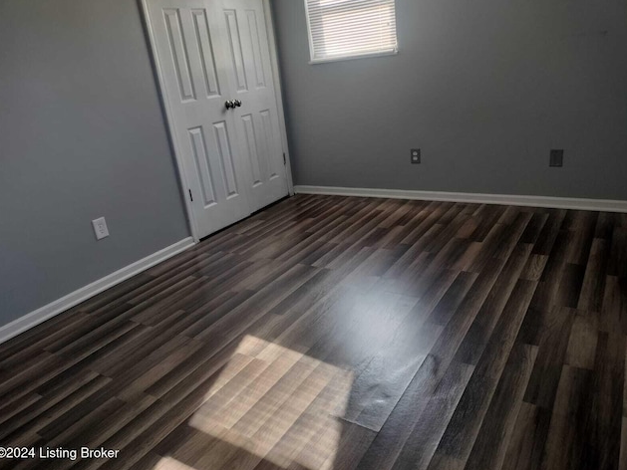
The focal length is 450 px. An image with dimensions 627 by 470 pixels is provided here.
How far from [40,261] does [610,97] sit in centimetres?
354

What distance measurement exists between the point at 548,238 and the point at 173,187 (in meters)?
2.48

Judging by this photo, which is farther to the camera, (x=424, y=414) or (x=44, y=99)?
(x=44, y=99)

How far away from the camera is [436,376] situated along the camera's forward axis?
1.69 m

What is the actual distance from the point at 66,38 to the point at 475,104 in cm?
267

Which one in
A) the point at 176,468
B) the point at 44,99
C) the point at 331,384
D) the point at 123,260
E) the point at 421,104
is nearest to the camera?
the point at 176,468

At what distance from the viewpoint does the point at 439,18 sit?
3204mm

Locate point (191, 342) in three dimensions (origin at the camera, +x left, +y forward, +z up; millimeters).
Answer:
(577, 2144, -508)

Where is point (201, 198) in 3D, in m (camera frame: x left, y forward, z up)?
(0.85, 3.42, 0.28)

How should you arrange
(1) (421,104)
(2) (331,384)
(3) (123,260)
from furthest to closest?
(1) (421,104) → (3) (123,260) → (2) (331,384)

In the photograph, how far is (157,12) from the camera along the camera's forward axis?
2.97 m

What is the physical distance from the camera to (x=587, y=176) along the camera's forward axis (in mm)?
3026

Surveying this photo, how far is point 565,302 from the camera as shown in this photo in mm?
2037

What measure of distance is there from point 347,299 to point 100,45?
2083 millimetres

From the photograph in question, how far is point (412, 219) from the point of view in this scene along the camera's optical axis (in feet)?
10.9

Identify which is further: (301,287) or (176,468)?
(301,287)

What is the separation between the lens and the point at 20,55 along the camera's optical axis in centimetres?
233

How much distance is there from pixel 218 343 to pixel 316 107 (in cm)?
253

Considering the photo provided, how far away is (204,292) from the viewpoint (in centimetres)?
263

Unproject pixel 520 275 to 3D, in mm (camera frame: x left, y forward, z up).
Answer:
(-1061, 2316, -207)

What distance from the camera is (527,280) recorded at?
88.9 inches

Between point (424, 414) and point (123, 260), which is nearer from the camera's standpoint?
point (424, 414)

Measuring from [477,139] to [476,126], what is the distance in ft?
0.31
